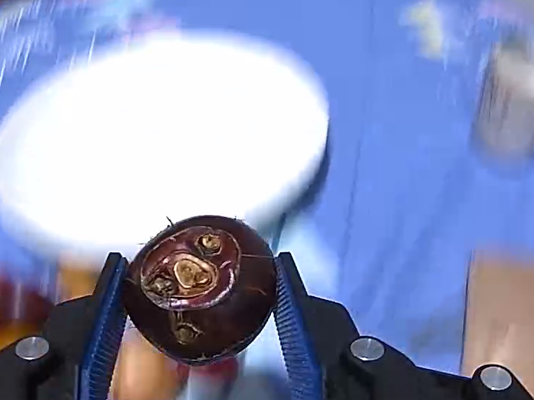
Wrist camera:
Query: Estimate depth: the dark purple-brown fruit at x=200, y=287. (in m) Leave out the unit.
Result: 0.117
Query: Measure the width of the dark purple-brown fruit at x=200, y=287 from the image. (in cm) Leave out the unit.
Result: 4.0
